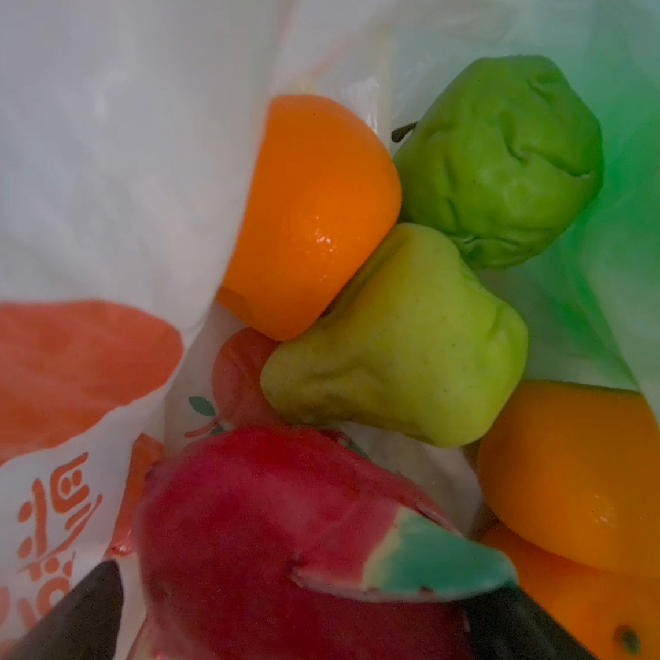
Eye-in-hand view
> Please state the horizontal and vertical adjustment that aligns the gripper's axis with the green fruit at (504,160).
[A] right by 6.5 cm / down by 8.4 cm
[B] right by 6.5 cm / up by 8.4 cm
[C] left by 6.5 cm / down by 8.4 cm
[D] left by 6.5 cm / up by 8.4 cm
B
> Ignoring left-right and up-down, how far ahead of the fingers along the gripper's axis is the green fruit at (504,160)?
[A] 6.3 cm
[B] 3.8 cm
A
